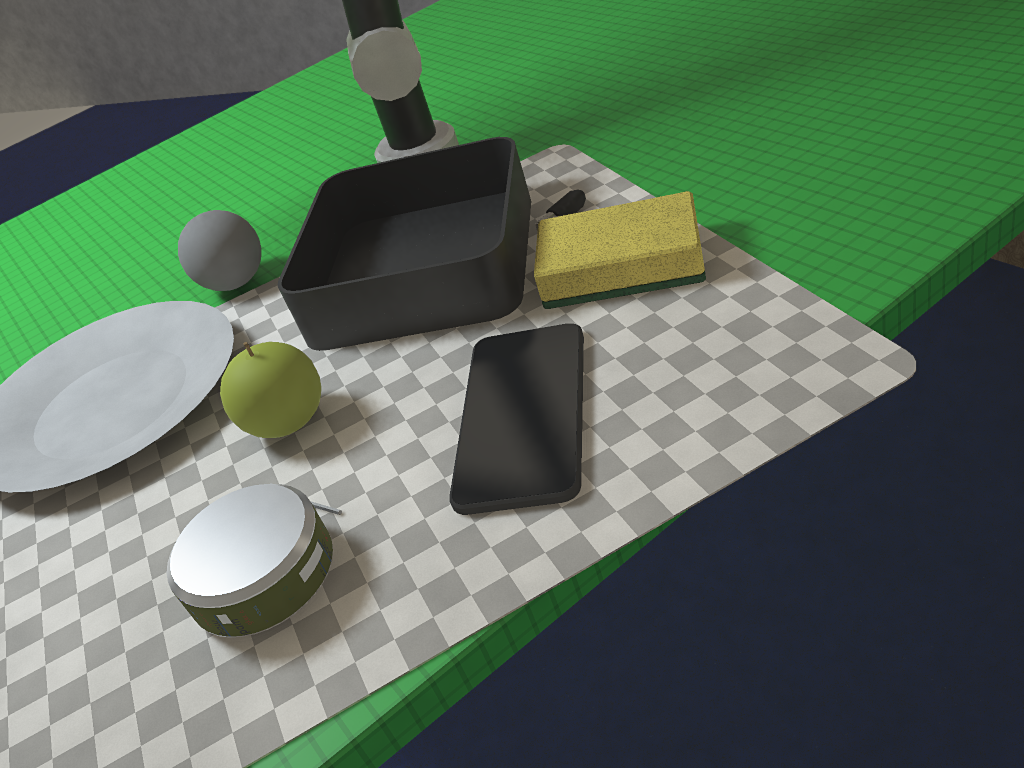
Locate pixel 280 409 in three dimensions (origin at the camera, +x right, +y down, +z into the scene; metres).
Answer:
(-0.145, 0.016, 0.590)

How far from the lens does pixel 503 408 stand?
0.575 m

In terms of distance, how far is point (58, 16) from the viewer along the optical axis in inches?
170.28

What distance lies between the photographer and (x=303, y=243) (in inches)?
28.58

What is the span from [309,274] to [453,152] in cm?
15.9

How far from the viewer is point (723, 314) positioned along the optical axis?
1.974ft

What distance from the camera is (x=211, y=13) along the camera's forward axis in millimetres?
3963

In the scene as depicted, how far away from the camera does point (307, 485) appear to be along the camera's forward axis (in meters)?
0.581

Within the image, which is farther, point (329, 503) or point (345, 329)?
point (345, 329)

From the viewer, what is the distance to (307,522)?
0.505 metres

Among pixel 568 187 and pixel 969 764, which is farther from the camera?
pixel 969 764

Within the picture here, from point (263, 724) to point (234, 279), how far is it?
416mm

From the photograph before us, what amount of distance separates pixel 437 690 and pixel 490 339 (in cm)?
25.2

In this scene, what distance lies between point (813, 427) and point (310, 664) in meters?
0.292

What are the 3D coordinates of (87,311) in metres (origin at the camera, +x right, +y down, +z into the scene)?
(-0.379, -0.065, 0.841)

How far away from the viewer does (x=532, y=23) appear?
1107 mm

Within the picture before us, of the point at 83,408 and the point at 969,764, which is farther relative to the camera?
the point at 969,764
